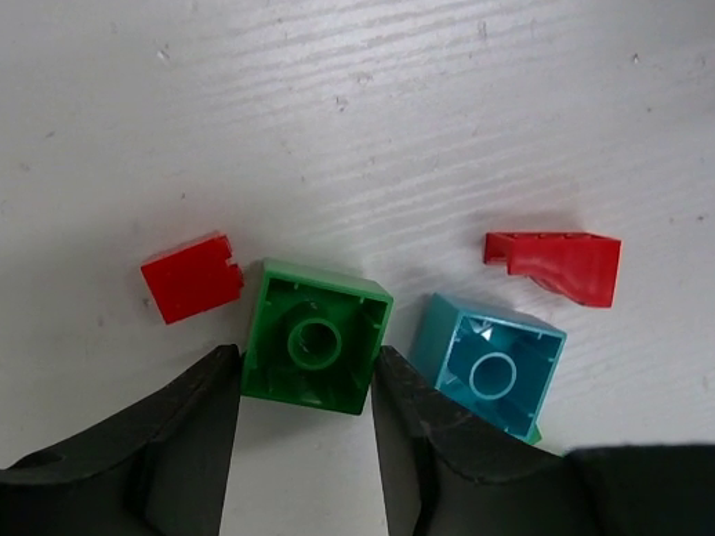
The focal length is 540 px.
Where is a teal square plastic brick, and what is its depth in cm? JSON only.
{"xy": [489, 358], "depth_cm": 14.4}
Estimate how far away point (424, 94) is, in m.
0.142
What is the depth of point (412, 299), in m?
0.155
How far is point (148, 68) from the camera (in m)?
0.131
